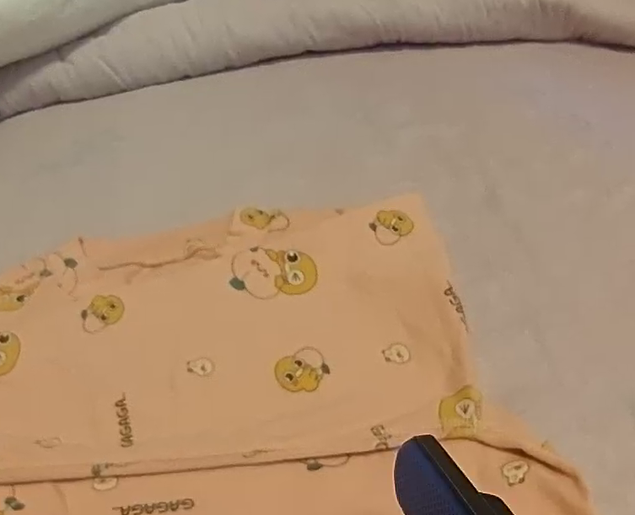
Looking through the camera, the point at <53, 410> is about 22.9 centimetres away.
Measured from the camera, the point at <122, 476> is 20.3 centimetres away.
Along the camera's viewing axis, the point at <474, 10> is 56.4 centimetres out.
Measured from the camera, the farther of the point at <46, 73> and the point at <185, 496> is the point at <46, 73>.
